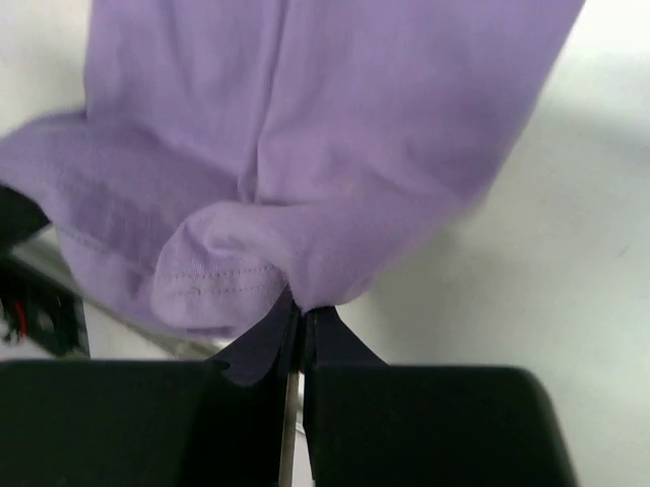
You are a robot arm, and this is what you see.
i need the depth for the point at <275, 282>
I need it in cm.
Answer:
About 13.7 centimetres.
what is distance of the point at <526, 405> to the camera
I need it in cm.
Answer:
About 3.2 centimetres.
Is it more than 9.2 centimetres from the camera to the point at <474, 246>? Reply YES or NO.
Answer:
YES.
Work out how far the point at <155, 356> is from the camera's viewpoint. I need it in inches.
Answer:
About 12.1 inches.
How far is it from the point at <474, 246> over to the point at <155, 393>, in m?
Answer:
About 0.159 metres.
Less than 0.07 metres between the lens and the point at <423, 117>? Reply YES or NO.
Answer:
NO.
